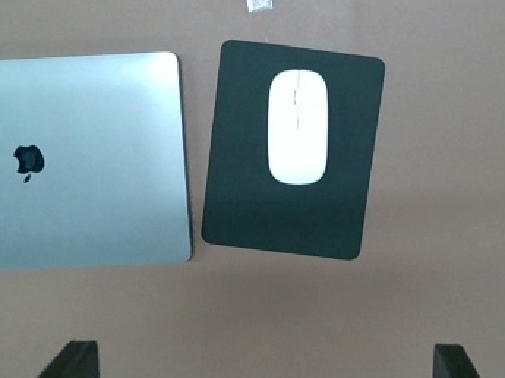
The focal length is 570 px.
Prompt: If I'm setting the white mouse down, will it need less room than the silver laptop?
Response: Yes

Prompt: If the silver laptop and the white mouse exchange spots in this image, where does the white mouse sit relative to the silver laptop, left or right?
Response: Left

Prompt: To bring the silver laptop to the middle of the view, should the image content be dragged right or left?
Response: Right

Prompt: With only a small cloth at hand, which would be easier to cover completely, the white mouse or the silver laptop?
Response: The white mouse

